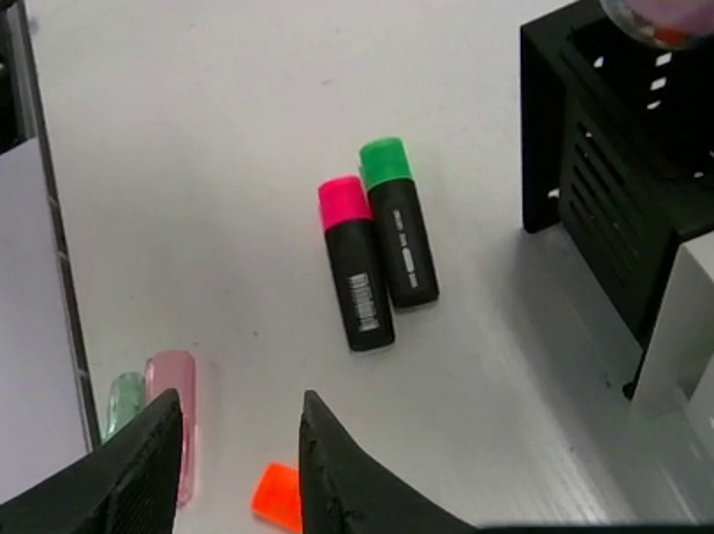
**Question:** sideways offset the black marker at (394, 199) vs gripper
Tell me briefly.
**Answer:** Best guess: 7.4 cm right.

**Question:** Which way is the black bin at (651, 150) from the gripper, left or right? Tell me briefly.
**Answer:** I'm going with right.

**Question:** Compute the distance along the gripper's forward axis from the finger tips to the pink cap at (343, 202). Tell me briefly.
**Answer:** 21.7 cm.

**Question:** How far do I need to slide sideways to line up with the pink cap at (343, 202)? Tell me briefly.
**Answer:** It's 4.7 cm right.

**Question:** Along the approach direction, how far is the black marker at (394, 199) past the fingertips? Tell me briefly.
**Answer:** Looks like 21.2 cm.

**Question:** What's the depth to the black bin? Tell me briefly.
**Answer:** I'd estimate 21.2 cm.

